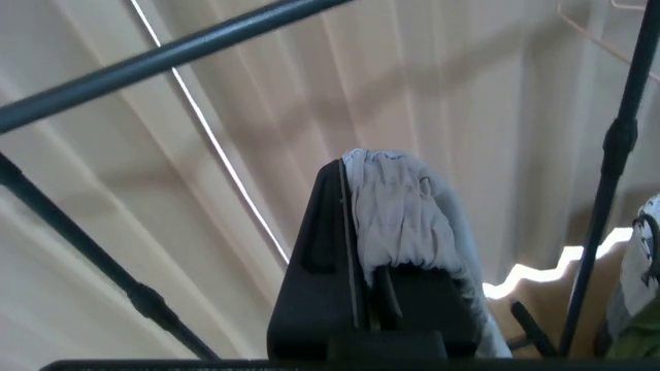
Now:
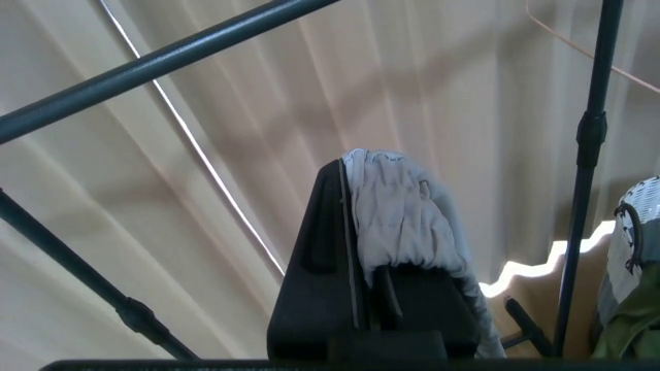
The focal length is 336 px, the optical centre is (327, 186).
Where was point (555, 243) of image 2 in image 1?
[566, 248]
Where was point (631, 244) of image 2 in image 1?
[649, 256]
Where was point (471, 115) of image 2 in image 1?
[491, 115]
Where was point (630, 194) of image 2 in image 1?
[650, 204]
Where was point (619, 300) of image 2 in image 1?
[631, 312]
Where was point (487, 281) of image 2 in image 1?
[493, 283]
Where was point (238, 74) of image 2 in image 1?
[256, 63]
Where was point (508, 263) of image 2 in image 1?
[516, 266]
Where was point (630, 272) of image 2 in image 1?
[646, 284]
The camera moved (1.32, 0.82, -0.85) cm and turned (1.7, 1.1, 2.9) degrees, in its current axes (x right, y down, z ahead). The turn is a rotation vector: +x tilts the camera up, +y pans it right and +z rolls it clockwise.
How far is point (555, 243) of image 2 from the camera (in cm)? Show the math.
Match in image 1: (566, 248)
Lens distortion: small
Without the rotation = (566, 248) rotated by (-1.7, -1.1, -2.9) degrees = (561, 246)
Parallax in x = 561 − 555 = 6 px, too small to triangulate
Estimated depth ≈ 108.7 cm
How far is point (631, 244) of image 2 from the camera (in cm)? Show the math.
Match in image 1: (649, 256)
Lens distortion: small
Without the rotation = (649, 256) rotated by (-1.7, -1.1, -2.9) degrees = (642, 249)
Parallax in x = 642 − 631 = 11 px
Pixels from centre = 642 − 327 = 315 px
Depth = (focal length × move right − pixels from centre × move ahead) / parallax = (336 × 1.32 − 315 × (-0.85)) / 11 = (443.52 − (-267.75)) / 11 = 711.27 / 11 = 64.7 cm
